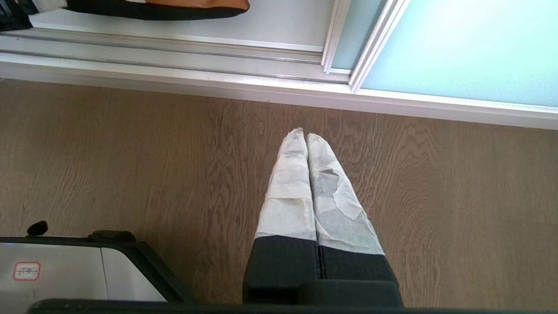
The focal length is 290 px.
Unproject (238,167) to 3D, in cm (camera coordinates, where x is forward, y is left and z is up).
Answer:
(63.8, 9.0, -2.3)

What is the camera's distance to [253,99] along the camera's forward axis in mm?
664

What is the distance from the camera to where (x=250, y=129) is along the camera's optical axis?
0.654m

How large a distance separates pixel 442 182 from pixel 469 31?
350mm

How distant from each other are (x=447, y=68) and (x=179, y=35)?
1.745ft

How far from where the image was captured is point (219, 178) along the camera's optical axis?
0.634 m

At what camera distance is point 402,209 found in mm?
621

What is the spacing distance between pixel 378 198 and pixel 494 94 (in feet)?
0.985

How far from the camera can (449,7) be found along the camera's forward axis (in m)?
0.347

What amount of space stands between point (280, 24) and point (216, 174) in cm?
34.7

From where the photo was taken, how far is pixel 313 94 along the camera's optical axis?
621 mm

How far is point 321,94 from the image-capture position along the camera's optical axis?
2.016 ft

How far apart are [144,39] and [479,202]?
0.816 m

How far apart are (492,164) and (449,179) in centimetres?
10.6

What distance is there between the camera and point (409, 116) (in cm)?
65.7

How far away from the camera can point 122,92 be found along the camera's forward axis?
67.3 centimetres

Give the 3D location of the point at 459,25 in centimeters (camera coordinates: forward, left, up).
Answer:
(37.5, -23.7, 17.3)

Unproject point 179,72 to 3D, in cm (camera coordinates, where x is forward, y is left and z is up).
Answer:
(61.1, 21.1, 18.1)
